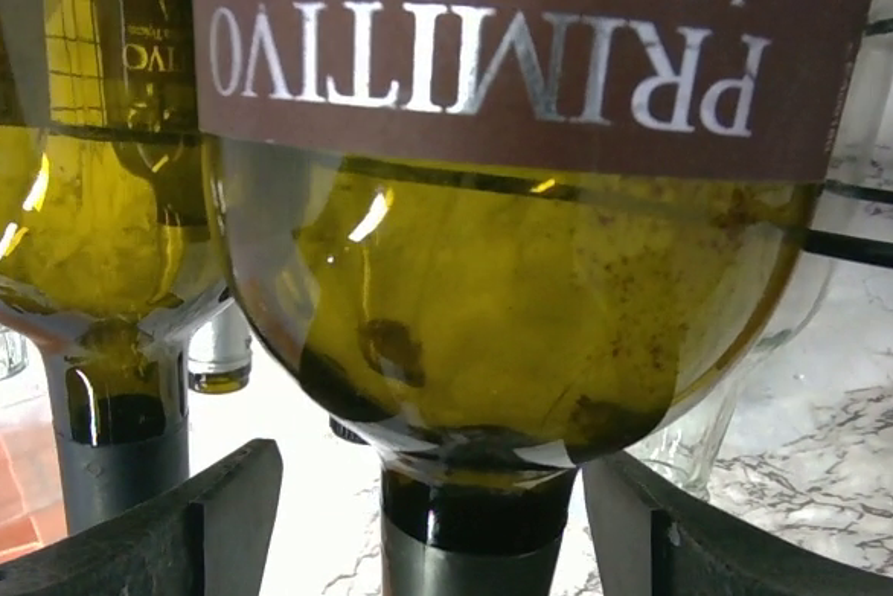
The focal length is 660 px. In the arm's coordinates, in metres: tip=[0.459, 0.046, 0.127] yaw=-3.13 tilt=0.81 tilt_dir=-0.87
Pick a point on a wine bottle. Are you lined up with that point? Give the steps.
Wine bottle: at (20, 115)
Spot straight below the gripper: (616, 349)
Offset right in the image ≈ -0.030 m
Offset up in the image ≈ 0.070 m
Image right, in the arm's axes = (cos(yaw), sin(yaw)) = (cos(-3.13), sin(-3.13)) = (-1.000, -0.012)
Image up, in the arm's axes = (-sin(yaw), cos(yaw)) = (0.012, -1.000)
Move = offset right × image right + offset up × image up = -0.030 × (-1.000, -0.012) + 0.070 × (0.012, -1.000) = (0.031, -0.070) m
New position = tip + move = (0.459, 0.046) + (0.031, -0.070) = (0.490, -0.024) m
Distance to move = √(0.031² + (-0.070)²) = 0.077 m
Lined up (within 0.02 m)? 0.077 ≥ 0.02, so no
